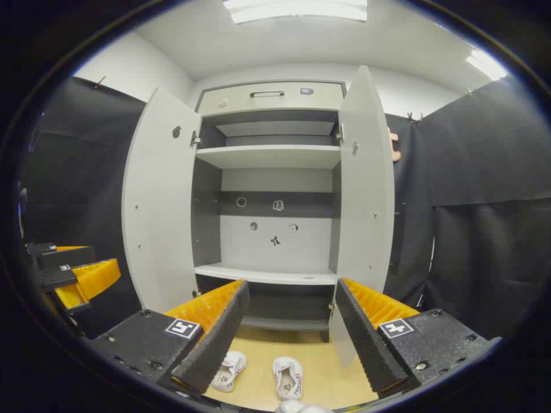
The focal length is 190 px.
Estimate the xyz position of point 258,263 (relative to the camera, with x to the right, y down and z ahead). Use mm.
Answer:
(-69, 251, 688)

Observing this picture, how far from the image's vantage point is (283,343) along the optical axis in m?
0.464

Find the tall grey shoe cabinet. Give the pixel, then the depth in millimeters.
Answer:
[276, 156], 531 millimeters

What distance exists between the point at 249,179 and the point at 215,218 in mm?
208

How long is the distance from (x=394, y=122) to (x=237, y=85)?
2.907ft

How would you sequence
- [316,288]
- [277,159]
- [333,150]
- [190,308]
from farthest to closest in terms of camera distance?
[316,288] > [277,159] > [333,150] > [190,308]

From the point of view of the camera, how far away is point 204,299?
0.105m

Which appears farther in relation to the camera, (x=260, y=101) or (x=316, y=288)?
(x=316, y=288)

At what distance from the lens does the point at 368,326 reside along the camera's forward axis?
6.6 centimetres

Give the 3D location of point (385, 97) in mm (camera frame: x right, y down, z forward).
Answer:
(690, -821, 827)

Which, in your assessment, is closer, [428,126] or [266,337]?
[266,337]

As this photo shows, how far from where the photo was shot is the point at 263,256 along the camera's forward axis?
68.7 centimetres

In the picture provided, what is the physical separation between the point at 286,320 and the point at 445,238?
0.928 m

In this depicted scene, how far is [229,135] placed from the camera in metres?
0.676

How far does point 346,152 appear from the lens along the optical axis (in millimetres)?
410

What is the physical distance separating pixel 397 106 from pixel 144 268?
4.774 ft

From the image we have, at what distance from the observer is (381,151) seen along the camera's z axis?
0.740ft

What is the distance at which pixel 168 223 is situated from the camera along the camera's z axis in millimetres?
392
